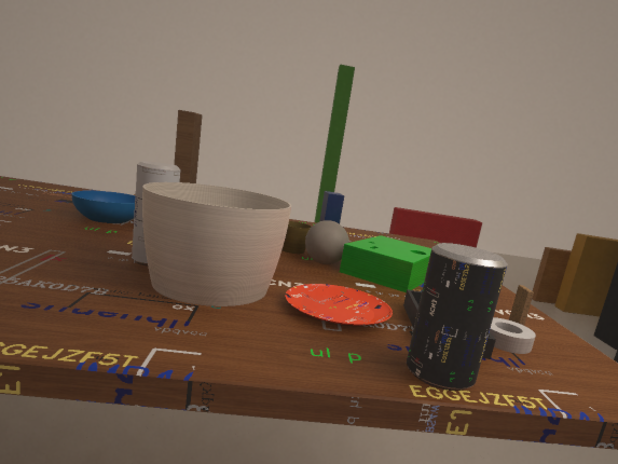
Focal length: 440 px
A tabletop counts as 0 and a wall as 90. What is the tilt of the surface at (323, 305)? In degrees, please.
0

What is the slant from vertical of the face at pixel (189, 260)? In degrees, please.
9

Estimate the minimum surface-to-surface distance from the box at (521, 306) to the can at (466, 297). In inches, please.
6.9

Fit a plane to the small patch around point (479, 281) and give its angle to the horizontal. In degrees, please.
90

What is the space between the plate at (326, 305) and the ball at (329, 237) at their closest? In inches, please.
4.6

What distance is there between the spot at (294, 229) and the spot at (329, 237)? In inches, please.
3.4

